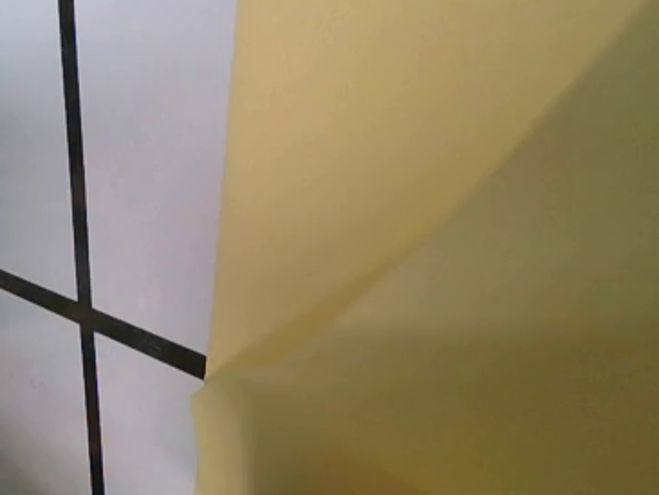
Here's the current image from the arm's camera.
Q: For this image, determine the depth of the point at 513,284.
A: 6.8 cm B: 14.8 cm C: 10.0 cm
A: A
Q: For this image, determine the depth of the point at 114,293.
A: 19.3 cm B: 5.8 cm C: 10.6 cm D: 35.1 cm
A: C
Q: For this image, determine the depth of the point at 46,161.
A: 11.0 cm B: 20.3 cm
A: A
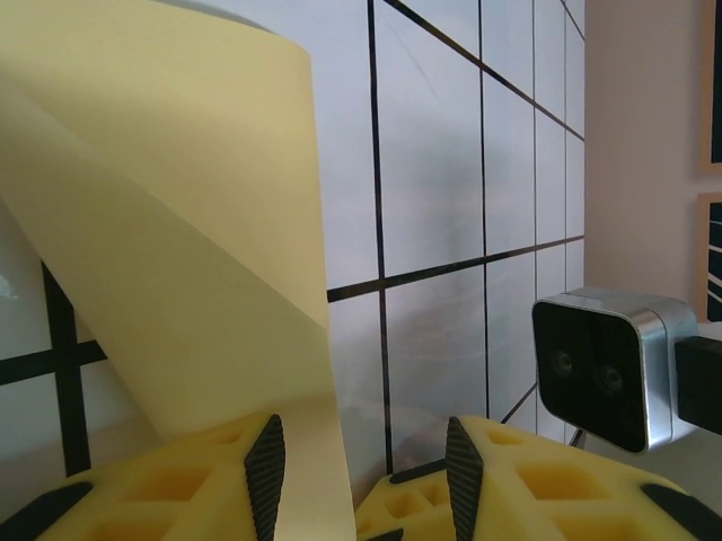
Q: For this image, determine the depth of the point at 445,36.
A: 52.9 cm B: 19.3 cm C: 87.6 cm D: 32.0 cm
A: B
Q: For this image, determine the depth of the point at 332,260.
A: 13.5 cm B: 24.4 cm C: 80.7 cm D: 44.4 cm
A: A
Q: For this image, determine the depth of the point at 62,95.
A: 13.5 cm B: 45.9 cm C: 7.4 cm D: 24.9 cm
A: C
